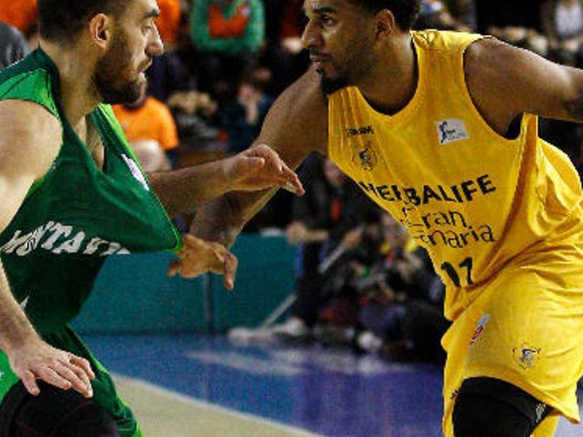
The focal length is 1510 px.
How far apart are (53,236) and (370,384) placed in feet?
18.5

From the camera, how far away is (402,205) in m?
4.69

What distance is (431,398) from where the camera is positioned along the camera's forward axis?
8617 mm

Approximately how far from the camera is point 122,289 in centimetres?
1253

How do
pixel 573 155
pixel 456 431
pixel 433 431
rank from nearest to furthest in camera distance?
pixel 456 431 → pixel 433 431 → pixel 573 155

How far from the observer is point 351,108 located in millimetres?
4668

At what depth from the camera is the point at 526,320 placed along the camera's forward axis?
443cm

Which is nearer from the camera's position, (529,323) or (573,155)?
(529,323)

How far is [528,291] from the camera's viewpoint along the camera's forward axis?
4.51 meters

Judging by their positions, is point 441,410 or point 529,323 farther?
point 441,410

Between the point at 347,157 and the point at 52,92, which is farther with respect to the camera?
the point at 347,157

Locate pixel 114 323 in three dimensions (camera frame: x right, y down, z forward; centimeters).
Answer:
(-146, 87, 1252)

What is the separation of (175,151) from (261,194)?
7.64 m

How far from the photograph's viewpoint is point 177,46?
13939 millimetres

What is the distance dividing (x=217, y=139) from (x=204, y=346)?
234cm

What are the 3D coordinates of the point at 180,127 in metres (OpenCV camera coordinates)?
(-0.96, -0.79, 13.16)

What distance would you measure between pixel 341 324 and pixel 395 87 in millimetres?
6834

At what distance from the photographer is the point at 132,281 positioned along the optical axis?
1250cm

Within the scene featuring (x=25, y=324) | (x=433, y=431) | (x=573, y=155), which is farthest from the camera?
(x=573, y=155)

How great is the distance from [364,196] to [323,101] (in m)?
6.60

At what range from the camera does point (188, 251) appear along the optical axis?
4.28m

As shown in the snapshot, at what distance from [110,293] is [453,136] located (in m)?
8.30

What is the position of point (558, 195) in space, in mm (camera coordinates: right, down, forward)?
(838, -71, 4706)
